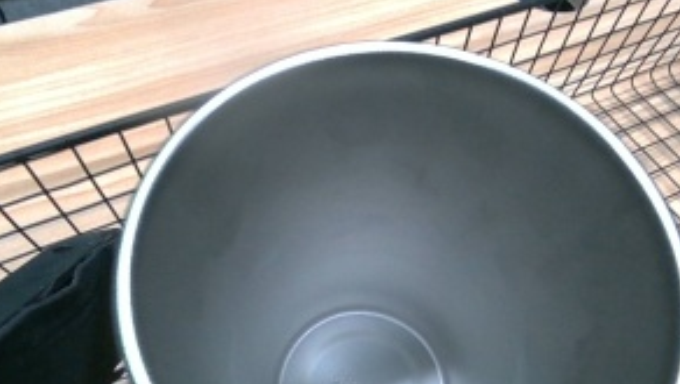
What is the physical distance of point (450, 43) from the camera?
278mm

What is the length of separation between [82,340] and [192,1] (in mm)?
257

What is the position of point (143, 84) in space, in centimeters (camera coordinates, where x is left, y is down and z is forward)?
(9.7, -5.3, 24.9)

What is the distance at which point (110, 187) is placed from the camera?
214 mm

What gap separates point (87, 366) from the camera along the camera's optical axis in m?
0.07

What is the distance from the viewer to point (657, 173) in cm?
23.2

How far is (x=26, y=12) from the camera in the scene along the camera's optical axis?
1246 mm

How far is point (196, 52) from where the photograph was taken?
0.26m

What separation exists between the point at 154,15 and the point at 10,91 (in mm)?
84

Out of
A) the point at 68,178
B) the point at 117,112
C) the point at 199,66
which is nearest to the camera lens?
the point at 68,178

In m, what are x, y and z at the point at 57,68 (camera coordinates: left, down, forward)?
(0.142, -0.062, 0.253)

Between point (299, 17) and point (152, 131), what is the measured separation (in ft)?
0.35

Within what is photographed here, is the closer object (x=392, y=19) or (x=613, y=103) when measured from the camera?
(x=613, y=103)

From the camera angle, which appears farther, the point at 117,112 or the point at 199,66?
the point at 199,66

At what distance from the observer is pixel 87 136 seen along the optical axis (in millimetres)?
136

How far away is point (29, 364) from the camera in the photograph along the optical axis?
0.06 m

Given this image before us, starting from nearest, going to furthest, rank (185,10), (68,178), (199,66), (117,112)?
(68,178)
(117,112)
(199,66)
(185,10)

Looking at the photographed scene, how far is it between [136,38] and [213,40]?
4.1cm

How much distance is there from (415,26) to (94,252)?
0.805ft

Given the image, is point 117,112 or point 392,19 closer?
point 117,112

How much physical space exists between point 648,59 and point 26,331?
31.2 cm

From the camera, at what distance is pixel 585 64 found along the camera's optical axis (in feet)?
0.90

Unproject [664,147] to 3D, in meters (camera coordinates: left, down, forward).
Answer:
(-0.154, -0.021, 0.242)
